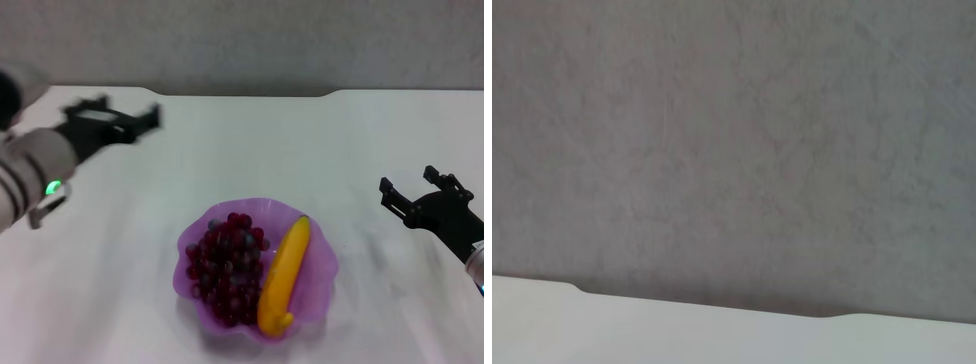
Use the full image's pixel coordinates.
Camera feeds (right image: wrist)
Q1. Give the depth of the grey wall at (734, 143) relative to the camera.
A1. 567 mm.

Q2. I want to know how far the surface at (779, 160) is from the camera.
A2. 556 mm.

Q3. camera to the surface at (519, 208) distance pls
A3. 700 mm.

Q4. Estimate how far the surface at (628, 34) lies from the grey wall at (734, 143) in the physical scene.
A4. 185 mm.

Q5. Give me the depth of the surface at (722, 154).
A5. 576 mm.

